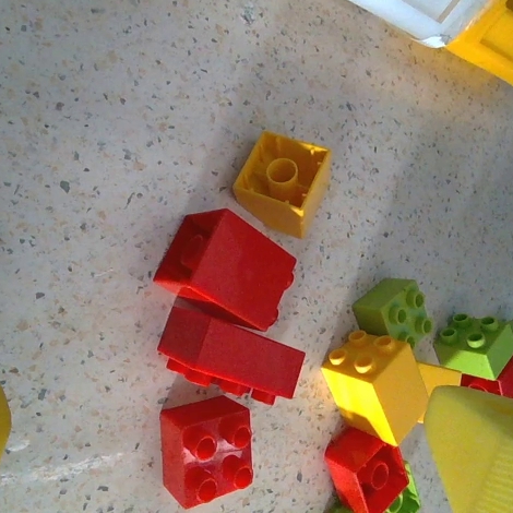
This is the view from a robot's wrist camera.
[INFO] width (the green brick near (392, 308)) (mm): 35
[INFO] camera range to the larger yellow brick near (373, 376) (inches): 7.6
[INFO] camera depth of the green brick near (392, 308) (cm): 21.5
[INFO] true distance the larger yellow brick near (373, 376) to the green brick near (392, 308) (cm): 4.0
